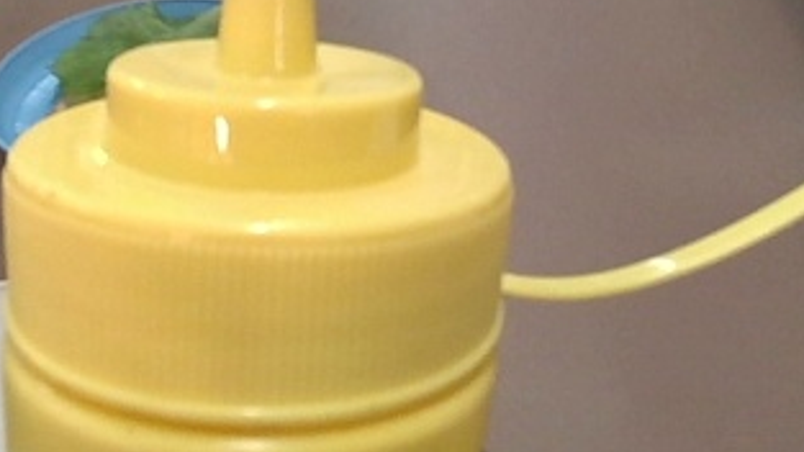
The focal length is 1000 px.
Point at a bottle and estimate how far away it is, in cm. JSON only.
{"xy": [255, 242], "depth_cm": 8.6}
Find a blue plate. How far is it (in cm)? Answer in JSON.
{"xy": [21, 96], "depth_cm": 60.0}
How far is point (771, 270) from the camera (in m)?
0.465
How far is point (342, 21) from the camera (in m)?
0.688
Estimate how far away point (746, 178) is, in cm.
52.3
